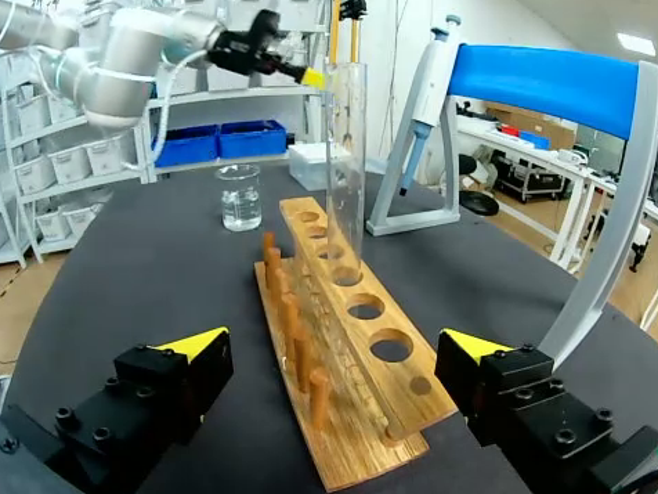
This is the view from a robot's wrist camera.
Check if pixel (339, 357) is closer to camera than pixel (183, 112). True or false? True
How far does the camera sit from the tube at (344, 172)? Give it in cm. Approx. 14 centimetres
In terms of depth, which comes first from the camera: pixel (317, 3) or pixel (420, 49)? Pixel (317, 3)
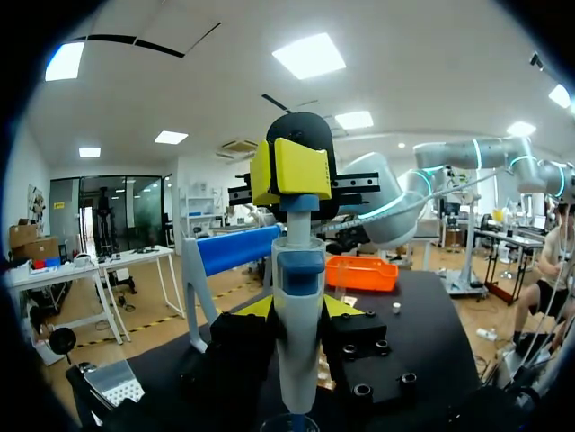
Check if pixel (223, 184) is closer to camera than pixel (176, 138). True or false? False
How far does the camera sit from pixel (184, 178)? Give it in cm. Approx. 424 centimetres
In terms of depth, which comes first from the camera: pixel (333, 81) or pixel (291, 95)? Pixel (333, 81)
